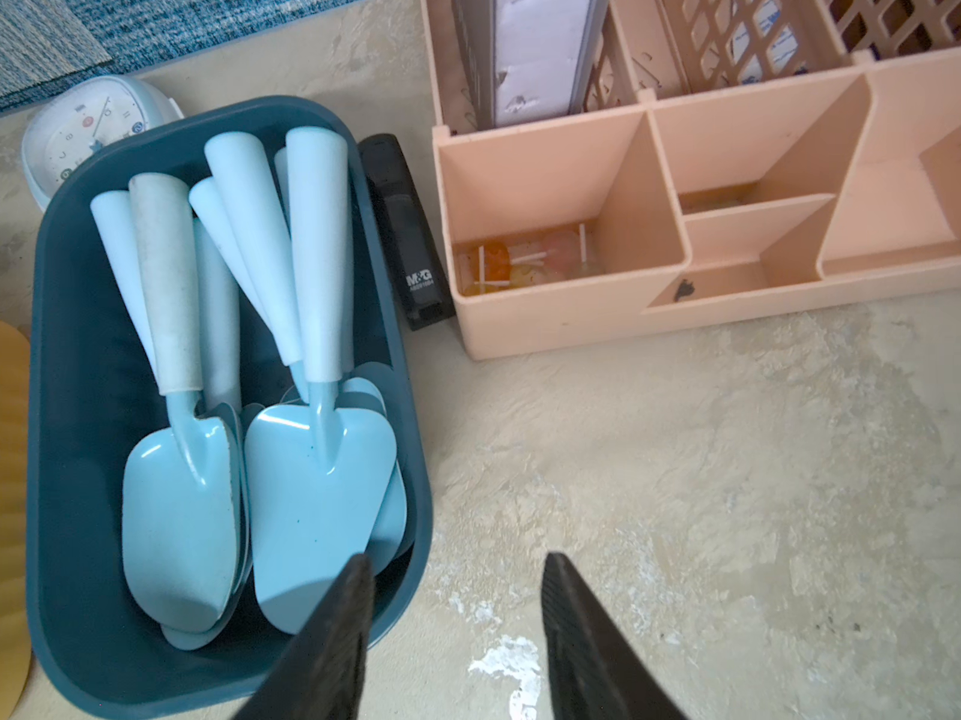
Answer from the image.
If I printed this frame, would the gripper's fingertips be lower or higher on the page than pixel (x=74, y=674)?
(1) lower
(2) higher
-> (2)
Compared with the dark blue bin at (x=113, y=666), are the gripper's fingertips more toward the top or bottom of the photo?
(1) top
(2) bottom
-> (1)
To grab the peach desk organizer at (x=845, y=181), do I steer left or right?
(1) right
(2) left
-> (1)
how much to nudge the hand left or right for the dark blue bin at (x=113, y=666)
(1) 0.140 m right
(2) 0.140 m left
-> (2)
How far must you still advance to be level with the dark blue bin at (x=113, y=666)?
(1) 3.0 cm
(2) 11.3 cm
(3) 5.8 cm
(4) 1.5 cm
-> (1)
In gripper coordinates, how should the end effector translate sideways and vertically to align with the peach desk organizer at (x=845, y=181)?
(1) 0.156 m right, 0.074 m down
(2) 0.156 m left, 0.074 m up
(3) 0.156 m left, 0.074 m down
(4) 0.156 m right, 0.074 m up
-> (4)
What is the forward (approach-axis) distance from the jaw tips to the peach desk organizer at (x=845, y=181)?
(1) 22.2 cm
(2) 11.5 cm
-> (2)
